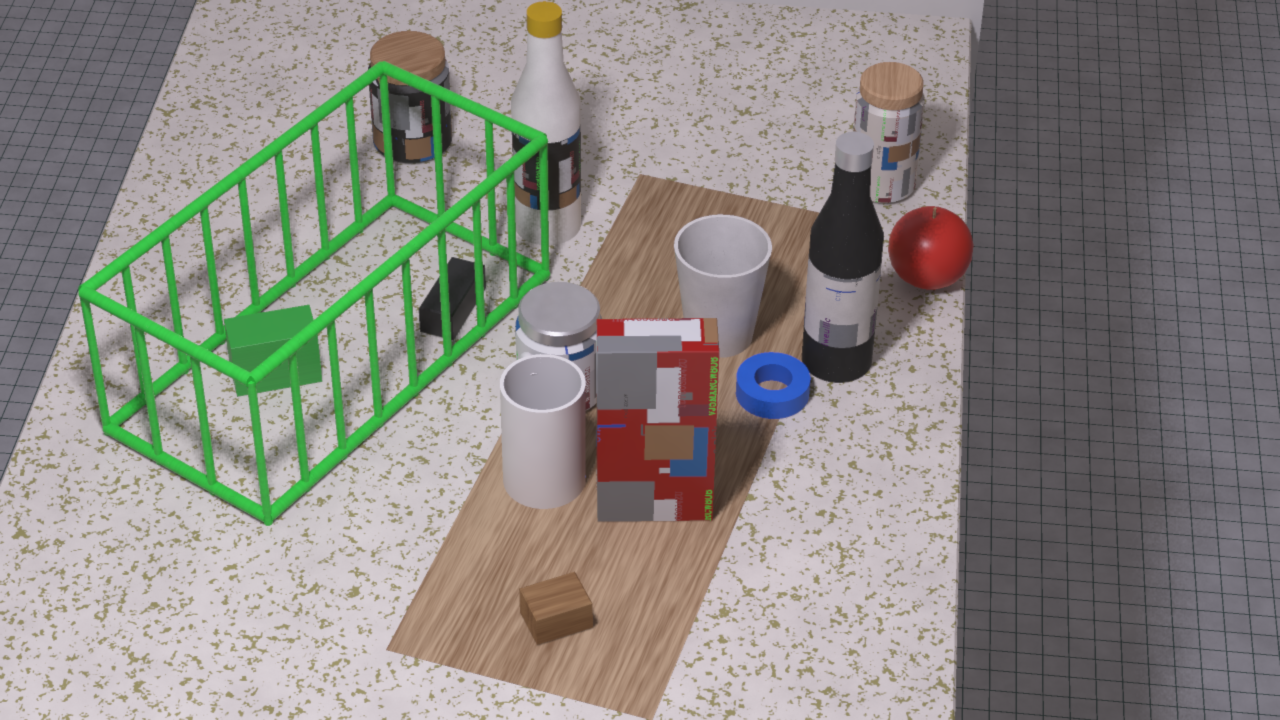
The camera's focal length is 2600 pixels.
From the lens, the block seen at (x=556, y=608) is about 196 cm away.
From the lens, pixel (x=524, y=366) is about 205 cm away.
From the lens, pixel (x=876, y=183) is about 235 cm away.
